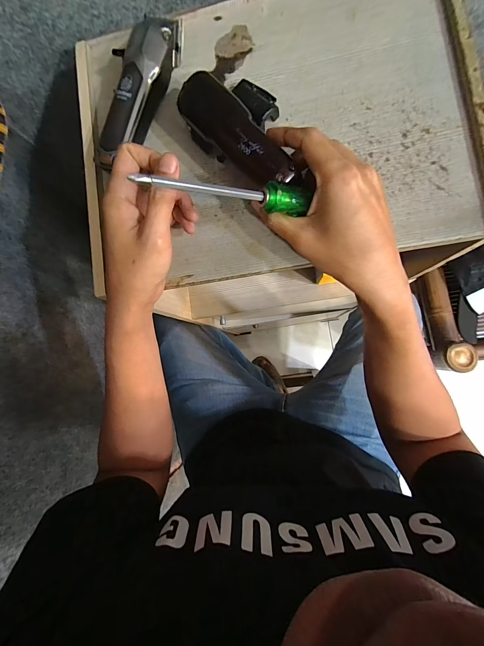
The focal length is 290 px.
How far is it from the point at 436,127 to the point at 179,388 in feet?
1.850

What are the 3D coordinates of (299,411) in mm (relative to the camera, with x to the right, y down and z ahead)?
(111, 171, 563)

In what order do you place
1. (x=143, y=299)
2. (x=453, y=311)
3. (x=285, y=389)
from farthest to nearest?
1. (x=285, y=389)
2. (x=453, y=311)
3. (x=143, y=299)

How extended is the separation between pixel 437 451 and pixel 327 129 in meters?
0.377

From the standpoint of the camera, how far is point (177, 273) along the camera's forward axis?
312mm

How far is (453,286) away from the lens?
0.689 m

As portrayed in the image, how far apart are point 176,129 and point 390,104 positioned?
0.221 metres

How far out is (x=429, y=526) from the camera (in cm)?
27.1

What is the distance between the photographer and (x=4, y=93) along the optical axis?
42.1 centimetres

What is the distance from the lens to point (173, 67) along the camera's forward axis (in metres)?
0.318

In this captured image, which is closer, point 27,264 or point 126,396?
point 126,396

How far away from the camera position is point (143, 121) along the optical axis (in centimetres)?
30.4

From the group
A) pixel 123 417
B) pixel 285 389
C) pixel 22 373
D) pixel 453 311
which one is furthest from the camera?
pixel 285 389

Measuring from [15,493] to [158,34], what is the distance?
23.89 inches

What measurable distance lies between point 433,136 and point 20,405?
645 mm

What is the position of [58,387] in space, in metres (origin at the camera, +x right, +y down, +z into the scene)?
(-0.342, 0.120, 0.547)

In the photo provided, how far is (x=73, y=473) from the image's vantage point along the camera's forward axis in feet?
1.784

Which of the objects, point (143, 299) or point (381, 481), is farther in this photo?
point (381, 481)

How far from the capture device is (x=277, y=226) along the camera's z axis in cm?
25.8

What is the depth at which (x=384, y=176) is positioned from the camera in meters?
0.284

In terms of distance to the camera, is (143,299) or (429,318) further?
(429,318)

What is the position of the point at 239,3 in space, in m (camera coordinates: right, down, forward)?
(-0.003, -0.348, 0.318)

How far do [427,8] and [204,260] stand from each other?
333 mm
